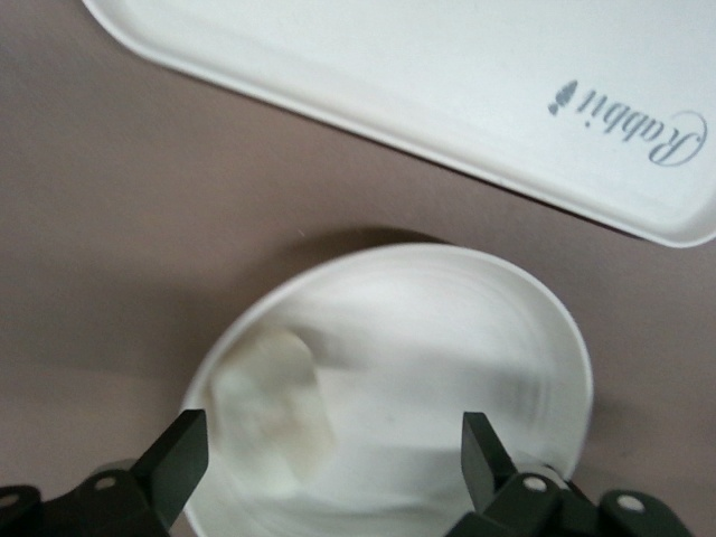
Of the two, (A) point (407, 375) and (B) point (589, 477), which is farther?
(B) point (589, 477)

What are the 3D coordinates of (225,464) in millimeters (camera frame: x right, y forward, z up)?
(-59, 188, -83)

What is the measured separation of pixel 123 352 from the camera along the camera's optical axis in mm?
189

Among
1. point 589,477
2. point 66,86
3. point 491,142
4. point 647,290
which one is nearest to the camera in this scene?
point 66,86

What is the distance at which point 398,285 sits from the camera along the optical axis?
0.638ft

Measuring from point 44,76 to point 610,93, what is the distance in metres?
0.226

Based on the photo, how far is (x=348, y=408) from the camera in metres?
0.213

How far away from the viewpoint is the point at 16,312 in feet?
0.576

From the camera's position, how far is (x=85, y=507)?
0.096 meters

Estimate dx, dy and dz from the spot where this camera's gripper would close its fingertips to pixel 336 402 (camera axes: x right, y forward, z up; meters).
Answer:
(-0.002, 0.046, 0.000)

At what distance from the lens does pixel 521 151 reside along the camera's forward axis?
19.1 cm

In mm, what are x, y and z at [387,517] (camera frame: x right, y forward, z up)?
(14, 231, -131)

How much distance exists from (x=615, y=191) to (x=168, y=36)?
0.203 m

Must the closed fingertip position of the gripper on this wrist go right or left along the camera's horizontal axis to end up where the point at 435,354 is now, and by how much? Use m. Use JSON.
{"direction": "right", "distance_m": 0.047}

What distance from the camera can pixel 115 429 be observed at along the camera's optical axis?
0.655ft

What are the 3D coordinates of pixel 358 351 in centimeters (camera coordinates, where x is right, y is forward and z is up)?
(-0.1, 20.5, -3.7)

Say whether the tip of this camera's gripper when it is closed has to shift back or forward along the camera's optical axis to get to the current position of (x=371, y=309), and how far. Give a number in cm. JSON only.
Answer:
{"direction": "forward", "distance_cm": 3.4}

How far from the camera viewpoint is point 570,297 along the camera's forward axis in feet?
0.741

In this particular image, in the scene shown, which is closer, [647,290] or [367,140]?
[367,140]

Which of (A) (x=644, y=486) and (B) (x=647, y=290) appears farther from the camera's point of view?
(A) (x=644, y=486)

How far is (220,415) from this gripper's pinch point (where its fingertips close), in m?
0.050

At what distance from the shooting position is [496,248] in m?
0.208

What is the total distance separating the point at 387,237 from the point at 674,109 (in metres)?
0.145

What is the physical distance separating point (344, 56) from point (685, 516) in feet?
1.214

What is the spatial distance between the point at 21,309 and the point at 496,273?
0.200 m

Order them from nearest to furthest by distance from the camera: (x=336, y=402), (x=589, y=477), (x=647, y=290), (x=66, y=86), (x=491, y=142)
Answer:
(x=66, y=86) → (x=491, y=142) → (x=336, y=402) → (x=647, y=290) → (x=589, y=477)

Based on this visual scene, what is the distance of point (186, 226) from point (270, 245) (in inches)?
1.37
